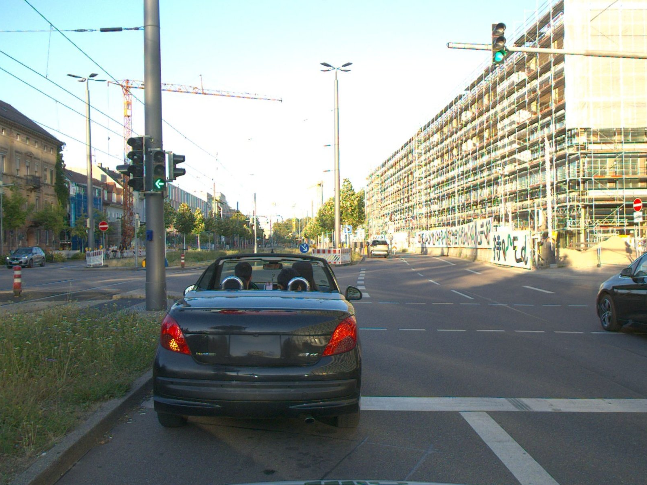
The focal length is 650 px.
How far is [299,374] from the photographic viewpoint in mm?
4903

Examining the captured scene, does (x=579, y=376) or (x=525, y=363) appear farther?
(x=525, y=363)

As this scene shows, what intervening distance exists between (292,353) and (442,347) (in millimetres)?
5190

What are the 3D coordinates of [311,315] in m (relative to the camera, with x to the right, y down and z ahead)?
(-0.09, 0.54, 5.02)

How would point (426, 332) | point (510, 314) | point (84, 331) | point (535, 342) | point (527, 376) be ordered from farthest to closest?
point (510, 314) → point (426, 332) → point (535, 342) → point (84, 331) → point (527, 376)

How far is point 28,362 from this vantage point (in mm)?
6860

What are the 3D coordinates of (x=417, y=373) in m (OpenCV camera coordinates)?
(1.12, 1.47, 7.72)

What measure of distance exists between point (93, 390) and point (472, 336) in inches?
262

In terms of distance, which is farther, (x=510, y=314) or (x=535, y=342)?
(x=510, y=314)

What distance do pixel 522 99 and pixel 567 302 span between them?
185 ft

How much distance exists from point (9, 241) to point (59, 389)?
72.8m

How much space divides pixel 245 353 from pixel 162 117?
1011 cm

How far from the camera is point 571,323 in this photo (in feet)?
41.7

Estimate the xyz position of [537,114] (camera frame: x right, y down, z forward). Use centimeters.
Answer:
(2121, -1210, 6464)

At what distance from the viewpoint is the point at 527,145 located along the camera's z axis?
62.3 m

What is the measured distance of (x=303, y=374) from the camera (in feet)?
16.0

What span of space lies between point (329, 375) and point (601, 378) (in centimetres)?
406

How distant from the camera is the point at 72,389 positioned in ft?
19.5

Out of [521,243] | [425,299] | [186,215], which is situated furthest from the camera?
[186,215]

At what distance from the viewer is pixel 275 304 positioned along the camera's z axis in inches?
193

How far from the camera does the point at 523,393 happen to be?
22.2 ft

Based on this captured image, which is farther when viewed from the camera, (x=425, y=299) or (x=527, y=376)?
(x=425, y=299)

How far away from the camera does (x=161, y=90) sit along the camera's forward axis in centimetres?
1397
